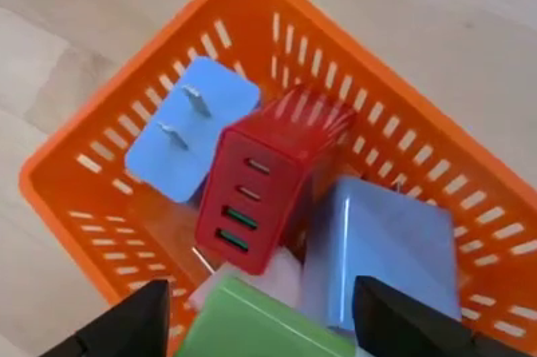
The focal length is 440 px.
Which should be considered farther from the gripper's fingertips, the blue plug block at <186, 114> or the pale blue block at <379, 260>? the blue plug block
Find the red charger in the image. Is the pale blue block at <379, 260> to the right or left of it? right
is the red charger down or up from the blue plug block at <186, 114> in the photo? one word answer down
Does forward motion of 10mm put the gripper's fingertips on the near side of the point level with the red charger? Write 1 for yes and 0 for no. 1
